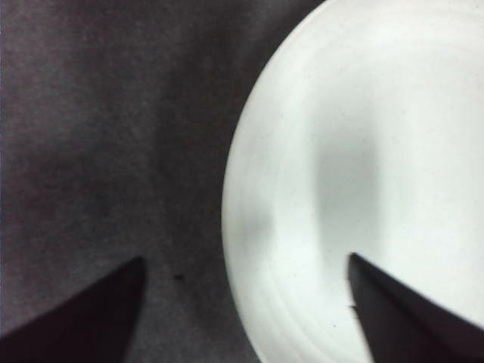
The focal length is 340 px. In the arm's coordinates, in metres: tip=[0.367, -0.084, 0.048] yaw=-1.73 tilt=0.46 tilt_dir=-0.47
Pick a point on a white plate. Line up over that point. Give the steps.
White plate: at (357, 151)
Spot straight below the gripper: (248, 262)
Offset right in the image ≈ 0.053 m
Offset up in the image ≈ 0.046 m
Image right, in the arm's axes = (cos(yaw), sin(yaw)) = (cos(-1.73), sin(-1.73)) = (-0.159, -0.987)
Image up, in the arm's axes = (-sin(yaw), cos(yaw)) = (0.987, -0.159)
Move = offset right × image right + offset up × image up = 0.053 × (-0.159, -0.987) + 0.046 × (0.987, -0.159) = (0.037, -0.060) m
Target = tip + move = (0.367, -0.084) + (0.037, -0.060) = (0.404, -0.144) m
Distance to move = √(0.037² + (-0.060)²) = 0.070 m
Lined up already (within 0.02 m)? 0.070 ≥ 0.02, so no
